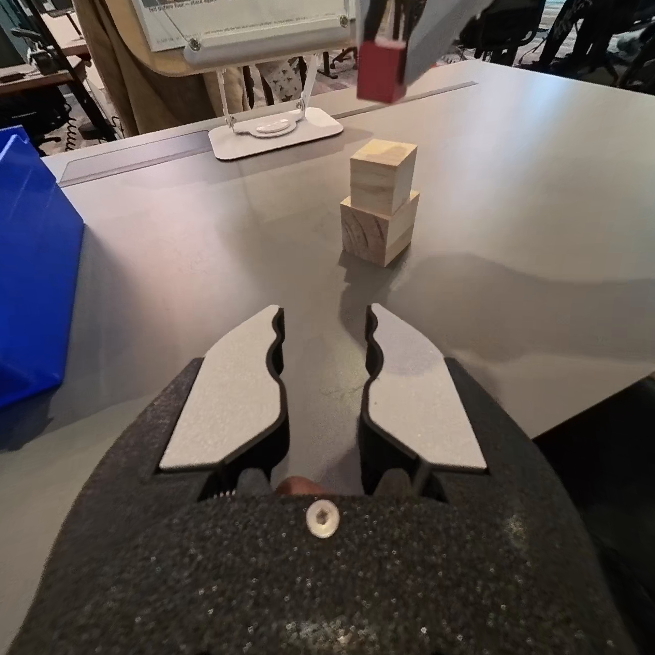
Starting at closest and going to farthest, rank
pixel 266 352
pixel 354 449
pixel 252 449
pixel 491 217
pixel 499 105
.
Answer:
1. pixel 252 449
2. pixel 266 352
3. pixel 354 449
4. pixel 491 217
5. pixel 499 105

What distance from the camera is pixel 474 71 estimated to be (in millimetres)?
630

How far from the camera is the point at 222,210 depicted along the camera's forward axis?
1.149 ft

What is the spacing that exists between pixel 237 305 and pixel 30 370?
142 millimetres

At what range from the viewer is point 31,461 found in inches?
7.00

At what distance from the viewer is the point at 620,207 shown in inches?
11.18

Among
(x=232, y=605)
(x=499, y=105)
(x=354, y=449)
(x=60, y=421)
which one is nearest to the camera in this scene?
(x=232, y=605)

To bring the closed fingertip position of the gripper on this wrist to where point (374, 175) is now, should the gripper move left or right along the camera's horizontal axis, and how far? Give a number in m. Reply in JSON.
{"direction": "right", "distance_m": 0.036}

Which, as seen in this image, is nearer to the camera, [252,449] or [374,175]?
[252,449]

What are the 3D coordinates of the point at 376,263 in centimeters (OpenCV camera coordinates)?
(4.7, -6.2, 26.5)

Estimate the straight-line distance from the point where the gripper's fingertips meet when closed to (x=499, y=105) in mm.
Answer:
601

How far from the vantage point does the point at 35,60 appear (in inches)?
58.03

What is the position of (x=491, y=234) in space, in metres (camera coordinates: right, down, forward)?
(0.165, -0.093, 0.276)

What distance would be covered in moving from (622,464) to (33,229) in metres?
0.58

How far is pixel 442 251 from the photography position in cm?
26.8

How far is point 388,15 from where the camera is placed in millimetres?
2108

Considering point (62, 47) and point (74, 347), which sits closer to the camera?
point (74, 347)

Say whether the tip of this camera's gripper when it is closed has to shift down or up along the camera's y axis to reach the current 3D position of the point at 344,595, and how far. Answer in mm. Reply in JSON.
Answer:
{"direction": "down", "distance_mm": 49}

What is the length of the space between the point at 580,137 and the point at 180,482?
0.59 m

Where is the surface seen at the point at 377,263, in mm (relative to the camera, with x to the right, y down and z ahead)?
(48, -61, 264)

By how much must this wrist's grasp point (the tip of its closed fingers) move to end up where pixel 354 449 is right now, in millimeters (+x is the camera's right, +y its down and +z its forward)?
(17, 83, 23)

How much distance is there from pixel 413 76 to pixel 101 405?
0.975 ft

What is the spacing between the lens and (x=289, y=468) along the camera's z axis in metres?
0.16

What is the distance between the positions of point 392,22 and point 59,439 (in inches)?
125.13

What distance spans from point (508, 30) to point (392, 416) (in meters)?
3.44

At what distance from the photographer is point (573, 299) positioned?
0.719ft

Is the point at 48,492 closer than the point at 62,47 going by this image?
Yes
